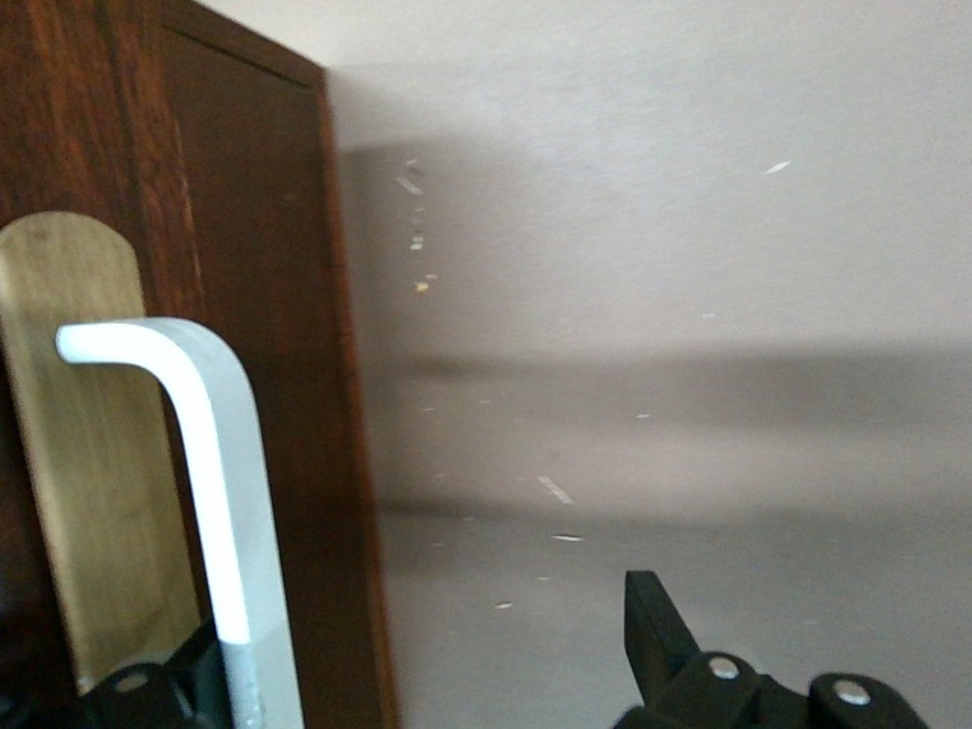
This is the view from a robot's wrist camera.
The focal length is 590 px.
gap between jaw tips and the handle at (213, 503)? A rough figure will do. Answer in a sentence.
From the fingertips, the distance to the handle at (213, 503) comes to 8 cm.
